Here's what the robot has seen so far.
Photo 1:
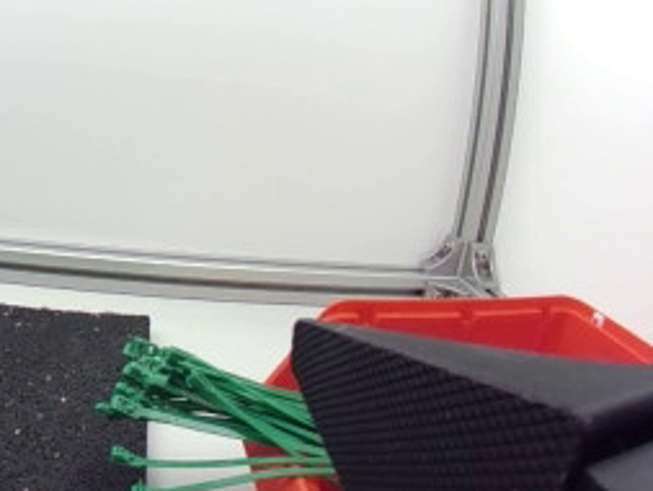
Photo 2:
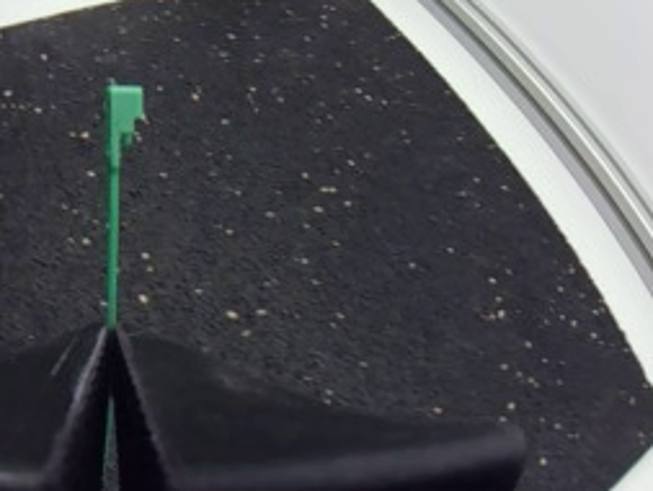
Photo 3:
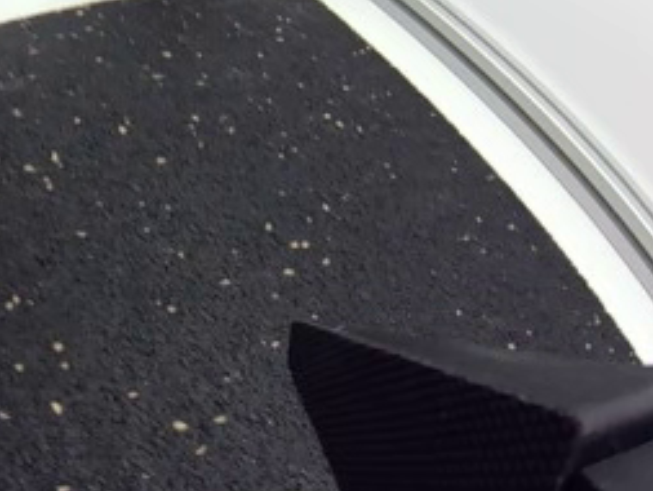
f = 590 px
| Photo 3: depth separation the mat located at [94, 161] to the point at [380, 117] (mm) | 106 |
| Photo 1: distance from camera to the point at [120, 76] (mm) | 556 |
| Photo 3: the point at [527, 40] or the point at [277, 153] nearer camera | point at [277, 153] |
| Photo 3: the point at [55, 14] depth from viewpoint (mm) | 414 |
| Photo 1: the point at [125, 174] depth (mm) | 588 |
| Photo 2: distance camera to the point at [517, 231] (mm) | 489 |
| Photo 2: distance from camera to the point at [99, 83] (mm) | 455 |
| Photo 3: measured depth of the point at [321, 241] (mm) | 358 |
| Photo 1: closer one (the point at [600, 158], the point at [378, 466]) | point at [378, 466] |
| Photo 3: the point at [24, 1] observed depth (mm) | 433 |
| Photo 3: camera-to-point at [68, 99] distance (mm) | 363 |
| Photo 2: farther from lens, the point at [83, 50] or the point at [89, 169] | point at [83, 50] |
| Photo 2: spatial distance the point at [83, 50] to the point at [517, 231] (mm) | 414 |
